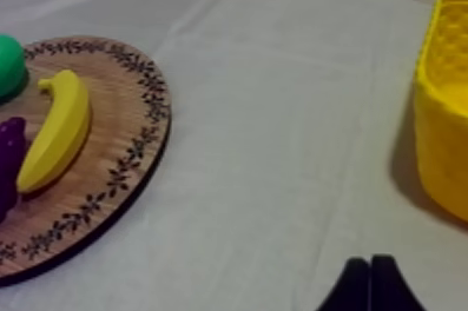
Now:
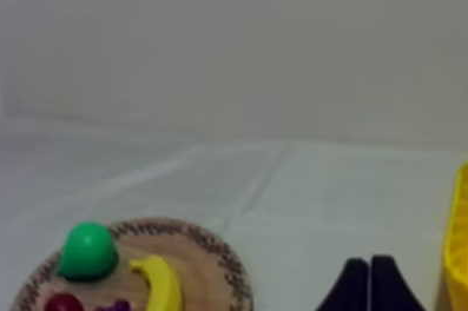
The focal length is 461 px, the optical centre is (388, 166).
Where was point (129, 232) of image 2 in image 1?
[46, 51]
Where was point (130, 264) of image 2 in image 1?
[39, 84]
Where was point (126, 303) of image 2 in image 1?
[21, 121]
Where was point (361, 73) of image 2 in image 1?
out of view
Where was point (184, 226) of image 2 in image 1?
[108, 44]
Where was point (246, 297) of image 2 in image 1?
[164, 118]
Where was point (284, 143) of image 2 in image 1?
out of view
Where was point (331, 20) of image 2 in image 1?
out of view
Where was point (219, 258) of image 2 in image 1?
[141, 77]
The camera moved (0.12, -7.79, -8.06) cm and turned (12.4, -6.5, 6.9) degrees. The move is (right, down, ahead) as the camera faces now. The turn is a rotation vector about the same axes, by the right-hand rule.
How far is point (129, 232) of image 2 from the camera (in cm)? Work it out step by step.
Match in image 1: (46, 51)
Lens distortion: too large to triangulate
Depth ≈ 52.2 cm
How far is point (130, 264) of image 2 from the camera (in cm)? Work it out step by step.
Match in image 1: (39, 84)
Lens distortion: too large to triangulate
Depth ≈ 47.2 cm
